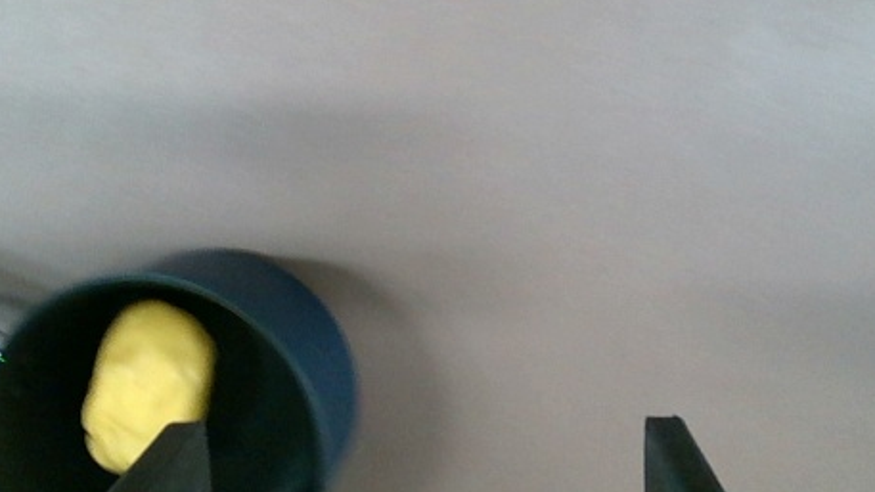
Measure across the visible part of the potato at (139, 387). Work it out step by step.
True size ≈ 5.8 cm
Edge pixels: (92, 375), (207, 406)
Size in the image = sqrt((207 - 92)^2 + (406 - 375)^2) = 119 px
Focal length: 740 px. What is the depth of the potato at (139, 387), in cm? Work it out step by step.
Depth = focal length * true size / size in the image = 740 * 5.8 / 119 = 36.1 cm
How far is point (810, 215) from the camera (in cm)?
37.6
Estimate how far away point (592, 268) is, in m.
0.39
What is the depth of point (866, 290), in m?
0.38
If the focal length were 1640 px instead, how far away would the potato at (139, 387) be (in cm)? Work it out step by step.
Depth = focal length * true size / size in the image = 1640 * 5.8 / 119 = 79.9 cm
